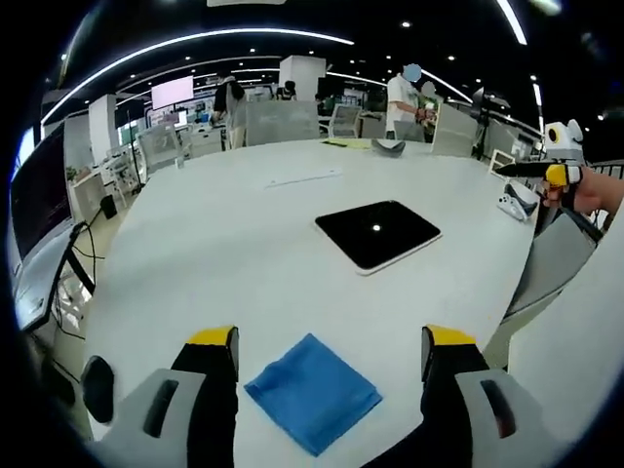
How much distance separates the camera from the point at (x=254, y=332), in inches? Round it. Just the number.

8

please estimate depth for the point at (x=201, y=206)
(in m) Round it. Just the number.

0.44

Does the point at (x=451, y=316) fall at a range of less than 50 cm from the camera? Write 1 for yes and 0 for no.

1

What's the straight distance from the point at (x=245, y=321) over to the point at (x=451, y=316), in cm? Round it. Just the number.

27

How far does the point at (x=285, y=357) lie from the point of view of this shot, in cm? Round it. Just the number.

18

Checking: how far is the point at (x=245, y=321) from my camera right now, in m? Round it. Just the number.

0.22

